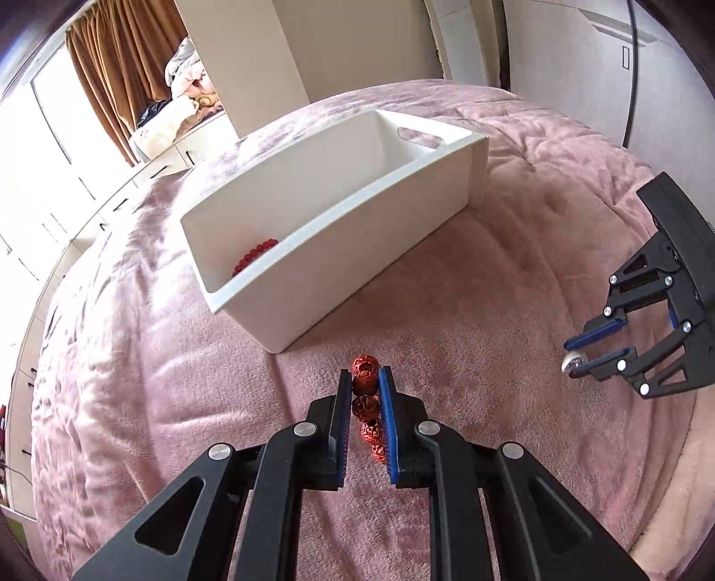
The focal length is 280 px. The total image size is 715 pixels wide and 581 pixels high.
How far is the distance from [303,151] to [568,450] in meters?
0.428

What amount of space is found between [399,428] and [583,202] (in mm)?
393

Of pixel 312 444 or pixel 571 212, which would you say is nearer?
pixel 312 444

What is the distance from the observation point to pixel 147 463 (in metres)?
0.184

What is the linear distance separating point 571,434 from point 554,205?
0.899ft

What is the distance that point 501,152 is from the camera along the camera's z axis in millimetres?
356

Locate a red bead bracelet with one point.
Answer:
[367,404]

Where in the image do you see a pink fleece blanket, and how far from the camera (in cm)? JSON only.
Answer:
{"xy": [491, 285], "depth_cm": 25.1}

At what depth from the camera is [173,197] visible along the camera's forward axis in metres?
0.524

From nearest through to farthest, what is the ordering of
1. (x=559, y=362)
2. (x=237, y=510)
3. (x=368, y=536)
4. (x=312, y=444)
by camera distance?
(x=237, y=510) → (x=312, y=444) → (x=368, y=536) → (x=559, y=362)

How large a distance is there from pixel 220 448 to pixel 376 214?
7.83 inches

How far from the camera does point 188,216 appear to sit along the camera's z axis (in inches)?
9.89

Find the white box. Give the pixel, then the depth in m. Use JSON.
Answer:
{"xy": [357, 232], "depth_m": 0.218}

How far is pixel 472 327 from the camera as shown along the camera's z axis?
234 millimetres

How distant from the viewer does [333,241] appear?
0.205m

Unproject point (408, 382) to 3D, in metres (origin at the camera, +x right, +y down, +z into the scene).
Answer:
(0.040, 0.061, 0.218)

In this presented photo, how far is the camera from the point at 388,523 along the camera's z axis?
15.7 centimetres

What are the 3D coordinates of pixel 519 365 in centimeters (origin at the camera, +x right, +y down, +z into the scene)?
(14.1, 5.1, 21.1)

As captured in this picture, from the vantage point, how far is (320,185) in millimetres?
343

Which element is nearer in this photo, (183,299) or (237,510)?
(237,510)
